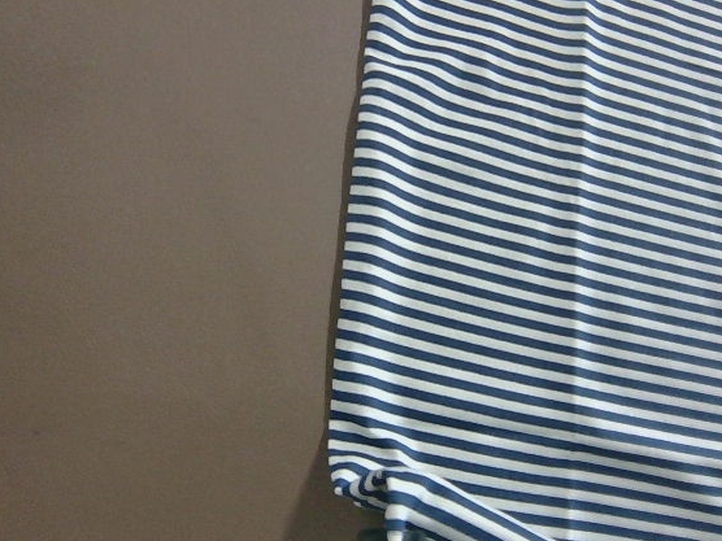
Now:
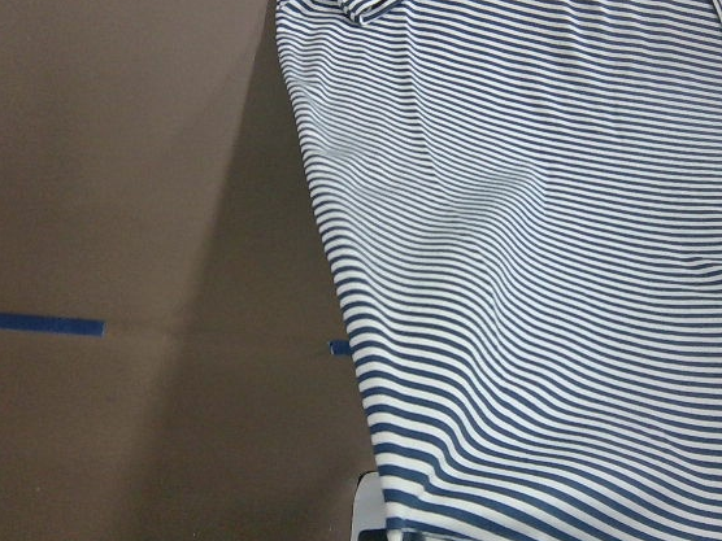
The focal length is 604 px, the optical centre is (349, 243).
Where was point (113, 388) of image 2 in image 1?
out of view
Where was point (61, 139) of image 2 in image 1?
out of view
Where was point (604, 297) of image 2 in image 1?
out of view
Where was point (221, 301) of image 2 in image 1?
out of view
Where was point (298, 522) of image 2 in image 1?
out of view
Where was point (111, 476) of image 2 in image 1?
out of view
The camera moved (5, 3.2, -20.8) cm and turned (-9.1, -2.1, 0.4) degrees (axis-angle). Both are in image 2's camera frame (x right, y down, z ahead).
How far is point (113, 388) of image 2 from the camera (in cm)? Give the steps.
Match in image 1: out of view, so can't triangulate
Depth by eye ≈ 38.6 cm
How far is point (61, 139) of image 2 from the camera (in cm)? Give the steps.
Match in image 1: out of view, so can't triangulate
Depth by eye ≈ 38.3 cm
